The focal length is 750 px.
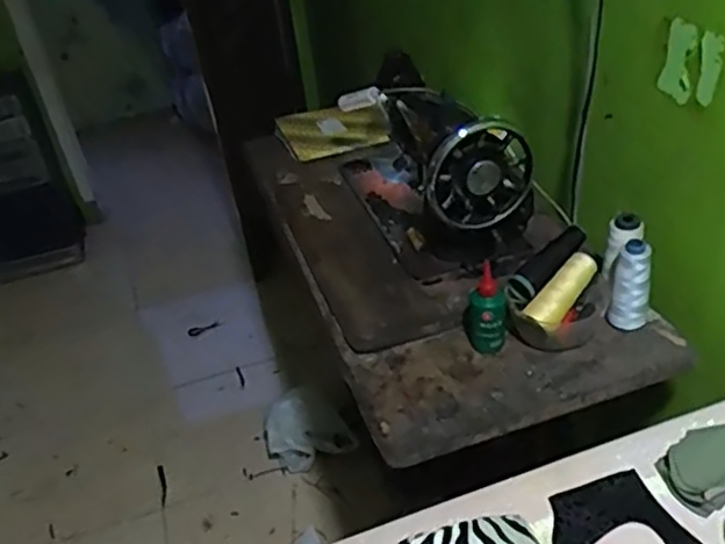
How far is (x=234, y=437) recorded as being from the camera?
1756 mm

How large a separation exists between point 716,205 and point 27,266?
7.258ft

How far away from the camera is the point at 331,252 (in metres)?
1.086

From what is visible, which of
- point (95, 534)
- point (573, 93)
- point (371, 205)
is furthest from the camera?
point (95, 534)

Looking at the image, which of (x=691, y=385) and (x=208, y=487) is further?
(x=208, y=487)

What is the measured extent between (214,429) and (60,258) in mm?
998

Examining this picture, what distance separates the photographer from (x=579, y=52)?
98.7 cm

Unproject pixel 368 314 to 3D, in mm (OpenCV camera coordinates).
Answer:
(9, 54, 949)

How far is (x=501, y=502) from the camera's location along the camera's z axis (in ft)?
2.279

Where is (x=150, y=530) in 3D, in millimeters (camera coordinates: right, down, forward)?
(-462, 564, 1615)

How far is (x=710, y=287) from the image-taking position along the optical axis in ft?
2.816

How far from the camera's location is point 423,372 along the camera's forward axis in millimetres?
873

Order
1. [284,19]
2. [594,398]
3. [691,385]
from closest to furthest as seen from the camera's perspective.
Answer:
1. [594,398]
2. [691,385]
3. [284,19]

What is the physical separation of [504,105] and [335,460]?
85.4 centimetres

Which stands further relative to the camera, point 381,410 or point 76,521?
point 76,521

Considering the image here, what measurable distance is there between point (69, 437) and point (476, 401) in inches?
51.84

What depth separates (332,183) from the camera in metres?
1.211

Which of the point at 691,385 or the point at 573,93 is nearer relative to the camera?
the point at 691,385

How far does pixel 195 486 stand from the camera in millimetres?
1677

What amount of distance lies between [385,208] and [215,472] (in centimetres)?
86.2

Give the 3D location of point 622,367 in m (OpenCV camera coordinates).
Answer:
(0.298, 0.110, 0.839)

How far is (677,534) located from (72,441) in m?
1.509

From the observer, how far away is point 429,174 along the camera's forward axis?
875 mm
